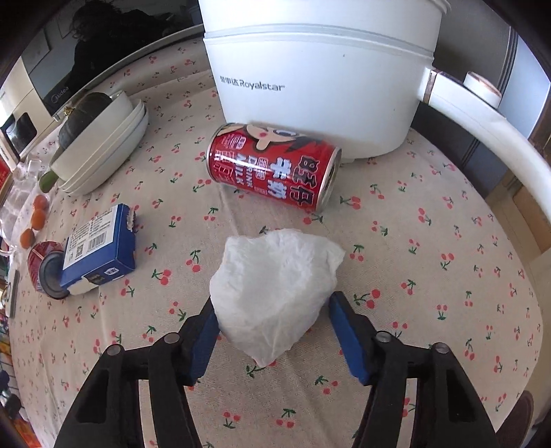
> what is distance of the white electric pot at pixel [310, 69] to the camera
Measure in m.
0.097 m
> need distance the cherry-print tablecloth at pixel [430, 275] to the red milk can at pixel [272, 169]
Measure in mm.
132 mm
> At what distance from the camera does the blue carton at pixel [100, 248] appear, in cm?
12.3 cm
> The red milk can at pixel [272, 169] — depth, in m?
0.122 m
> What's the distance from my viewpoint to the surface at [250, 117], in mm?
149 mm
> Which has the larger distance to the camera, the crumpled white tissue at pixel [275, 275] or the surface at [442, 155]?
the surface at [442, 155]
